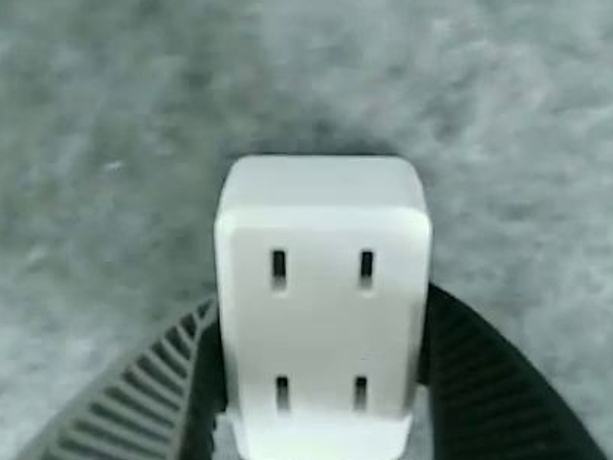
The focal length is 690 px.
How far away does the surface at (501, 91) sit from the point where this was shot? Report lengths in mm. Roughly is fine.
Around 108 mm.

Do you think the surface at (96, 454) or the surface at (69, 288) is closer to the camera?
The surface at (96, 454).

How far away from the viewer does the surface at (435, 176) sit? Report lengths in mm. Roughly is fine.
Around 115 mm.

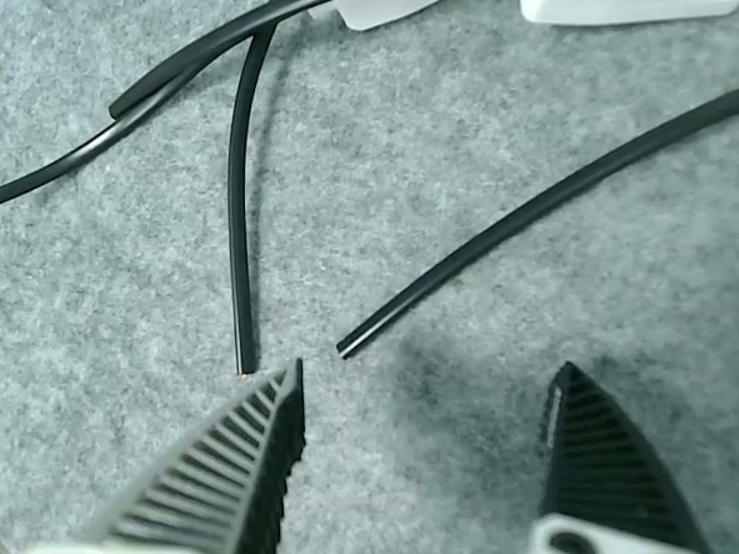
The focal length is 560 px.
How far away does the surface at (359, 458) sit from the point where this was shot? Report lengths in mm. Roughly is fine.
Around 146 mm.

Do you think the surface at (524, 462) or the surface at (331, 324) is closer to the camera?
The surface at (524, 462).

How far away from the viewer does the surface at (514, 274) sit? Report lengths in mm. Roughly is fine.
Around 139 mm.

